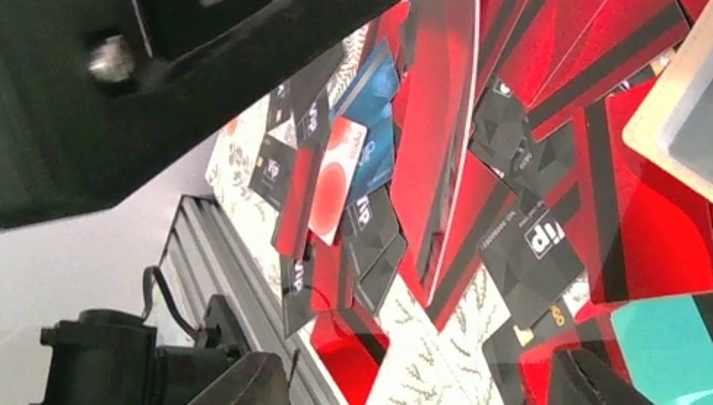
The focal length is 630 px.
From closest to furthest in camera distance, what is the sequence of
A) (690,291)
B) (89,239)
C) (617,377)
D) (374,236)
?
(617,377) → (690,291) → (374,236) → (89,239)

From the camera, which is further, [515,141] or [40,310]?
[40,310]

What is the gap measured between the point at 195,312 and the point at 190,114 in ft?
1.92

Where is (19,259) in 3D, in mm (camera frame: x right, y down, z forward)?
(-367, 61, 725)

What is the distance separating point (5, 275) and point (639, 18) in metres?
0.71

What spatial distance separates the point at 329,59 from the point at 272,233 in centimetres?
15.2

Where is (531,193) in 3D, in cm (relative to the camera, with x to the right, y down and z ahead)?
(8.2, -0.4, 28.9)

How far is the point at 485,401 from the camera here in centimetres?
29.4

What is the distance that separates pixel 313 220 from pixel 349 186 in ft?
0.17

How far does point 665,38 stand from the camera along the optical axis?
0.786ft

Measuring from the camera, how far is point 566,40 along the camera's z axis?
0.938 ft

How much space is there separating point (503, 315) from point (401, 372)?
85mm

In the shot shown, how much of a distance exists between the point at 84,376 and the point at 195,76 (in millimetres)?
391

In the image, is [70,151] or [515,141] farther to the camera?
[515,141]

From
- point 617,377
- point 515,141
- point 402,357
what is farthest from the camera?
point 402,357

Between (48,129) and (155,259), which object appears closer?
(48,129)

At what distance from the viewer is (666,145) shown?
21.7 cm

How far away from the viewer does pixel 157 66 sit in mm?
92

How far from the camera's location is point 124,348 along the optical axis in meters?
0.45

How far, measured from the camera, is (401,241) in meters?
0.37

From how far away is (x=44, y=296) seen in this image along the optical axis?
75.4cm

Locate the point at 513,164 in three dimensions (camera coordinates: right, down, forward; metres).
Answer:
(0.078, -0.019, 0.303)

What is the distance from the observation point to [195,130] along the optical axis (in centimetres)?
9.5
